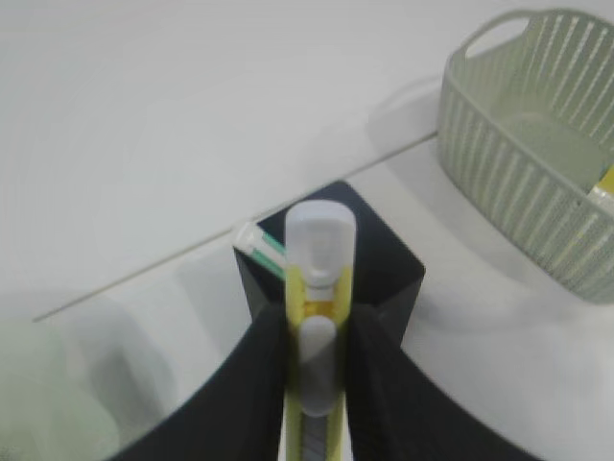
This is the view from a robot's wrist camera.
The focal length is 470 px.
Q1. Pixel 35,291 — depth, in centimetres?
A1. 35 centimetres from the camera.

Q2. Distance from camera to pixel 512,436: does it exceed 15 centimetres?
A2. yes

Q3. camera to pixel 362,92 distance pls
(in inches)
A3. It's 18 inches away.

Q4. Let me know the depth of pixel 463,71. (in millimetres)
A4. About 370 millimetres.

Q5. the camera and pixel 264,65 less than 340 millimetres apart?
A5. no

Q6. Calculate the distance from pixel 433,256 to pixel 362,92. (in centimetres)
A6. Around 19 centimetres.

